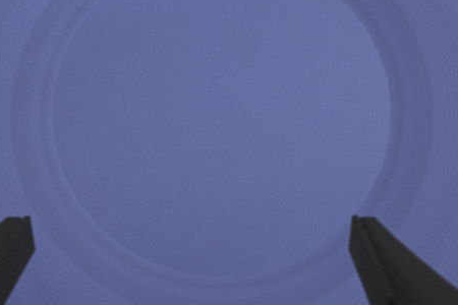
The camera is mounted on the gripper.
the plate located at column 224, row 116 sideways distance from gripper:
0.009 m right
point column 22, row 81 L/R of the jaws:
left
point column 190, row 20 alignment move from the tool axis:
0.005 m left / 0.039 m up
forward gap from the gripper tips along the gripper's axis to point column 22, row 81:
0.080 m
